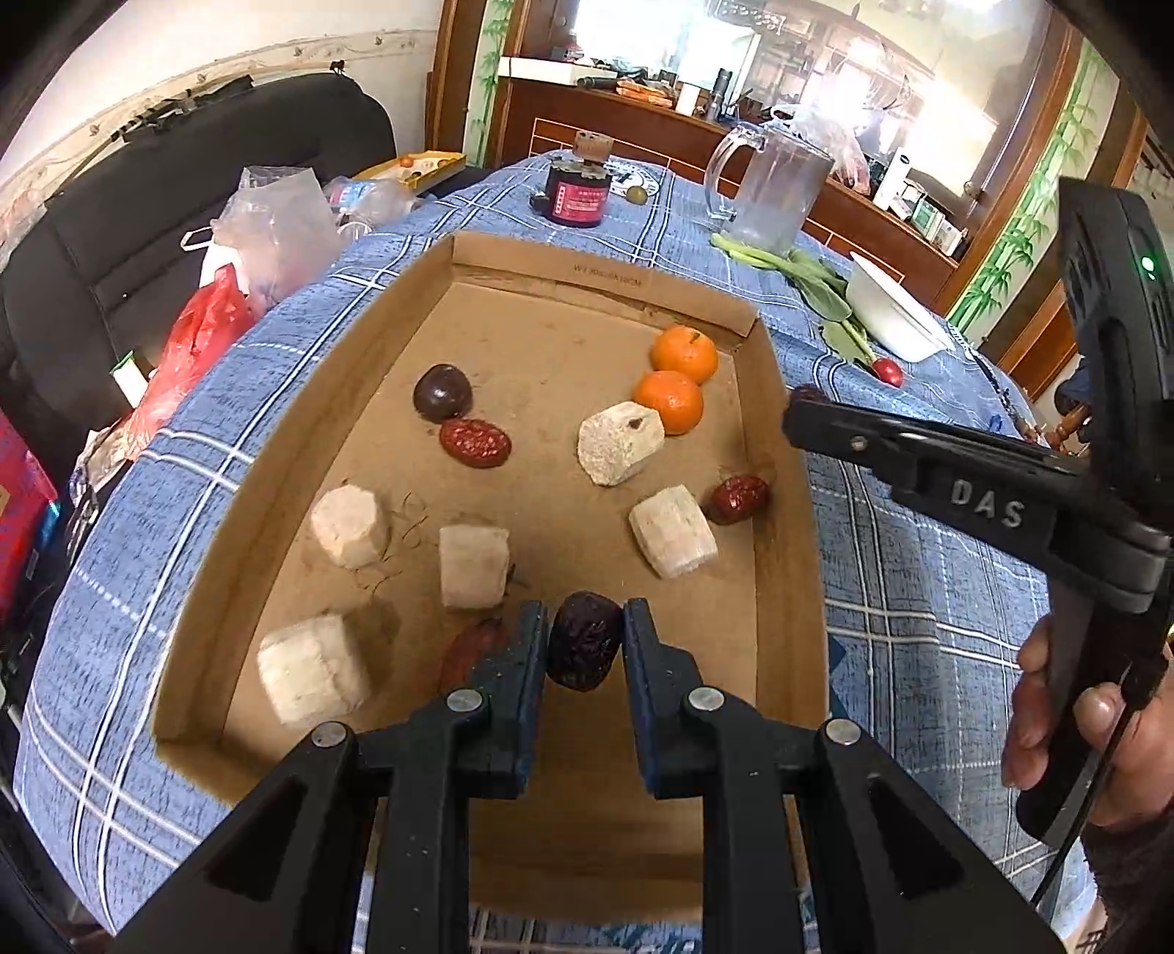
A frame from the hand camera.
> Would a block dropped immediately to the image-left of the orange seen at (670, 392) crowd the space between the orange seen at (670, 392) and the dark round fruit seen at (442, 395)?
Yes.
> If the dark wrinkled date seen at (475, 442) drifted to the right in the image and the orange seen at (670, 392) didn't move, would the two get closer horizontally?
Yes.
